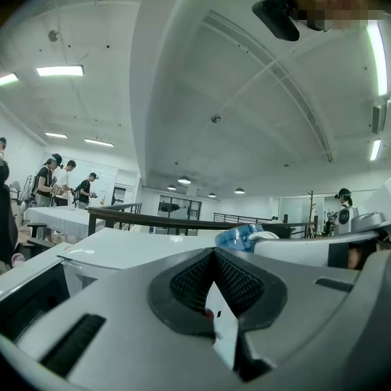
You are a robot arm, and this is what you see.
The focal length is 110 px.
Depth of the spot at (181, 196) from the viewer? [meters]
7.02 m
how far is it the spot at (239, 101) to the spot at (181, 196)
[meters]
5.75 m
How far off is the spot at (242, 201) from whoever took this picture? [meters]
6.49 m
